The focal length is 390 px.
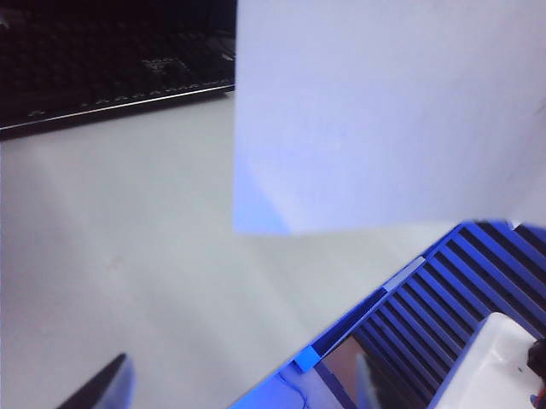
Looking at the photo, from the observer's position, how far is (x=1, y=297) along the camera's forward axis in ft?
0.889

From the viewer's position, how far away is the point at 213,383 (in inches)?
11.37

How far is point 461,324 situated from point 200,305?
92.1 centimetres

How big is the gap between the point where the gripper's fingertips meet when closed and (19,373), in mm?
226

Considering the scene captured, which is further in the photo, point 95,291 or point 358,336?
point 358,336

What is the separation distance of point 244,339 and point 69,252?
0.523 feet

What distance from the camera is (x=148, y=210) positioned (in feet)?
1.249

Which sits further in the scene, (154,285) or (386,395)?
(154,285)

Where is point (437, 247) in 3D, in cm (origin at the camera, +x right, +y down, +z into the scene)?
(41.7, 11.2, 103.3)

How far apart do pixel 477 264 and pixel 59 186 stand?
0.947m

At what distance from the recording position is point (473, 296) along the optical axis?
99.9cm

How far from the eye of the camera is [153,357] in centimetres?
28.5

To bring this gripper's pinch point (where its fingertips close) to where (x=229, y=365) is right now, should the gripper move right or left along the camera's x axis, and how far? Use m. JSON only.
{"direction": "left", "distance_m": 0.031}

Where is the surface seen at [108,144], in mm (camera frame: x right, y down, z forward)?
(-187, -67, 425)

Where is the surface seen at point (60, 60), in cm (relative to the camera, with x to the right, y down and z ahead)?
(-24.1, -16.0, 42.8)

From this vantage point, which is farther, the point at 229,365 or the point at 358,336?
the point at 358,336

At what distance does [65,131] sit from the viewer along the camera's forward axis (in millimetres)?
411

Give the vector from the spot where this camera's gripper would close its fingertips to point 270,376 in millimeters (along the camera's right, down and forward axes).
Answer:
(1, 99, 217)

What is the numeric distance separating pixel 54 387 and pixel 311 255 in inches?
10.39

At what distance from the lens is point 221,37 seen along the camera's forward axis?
0.642m

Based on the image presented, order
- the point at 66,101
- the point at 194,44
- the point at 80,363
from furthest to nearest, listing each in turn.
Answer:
the point at 194,44 → the point at 66,101 → the point at 80,363

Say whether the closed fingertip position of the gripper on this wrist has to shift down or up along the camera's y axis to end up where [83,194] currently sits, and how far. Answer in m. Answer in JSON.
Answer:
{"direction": "up", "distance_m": 0.048}

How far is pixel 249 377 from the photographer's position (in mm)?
304

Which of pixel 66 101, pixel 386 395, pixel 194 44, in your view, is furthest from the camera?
pixel 194 44

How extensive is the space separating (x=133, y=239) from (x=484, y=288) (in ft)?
3.008

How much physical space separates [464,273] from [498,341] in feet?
1.923

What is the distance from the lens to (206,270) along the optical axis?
358mm
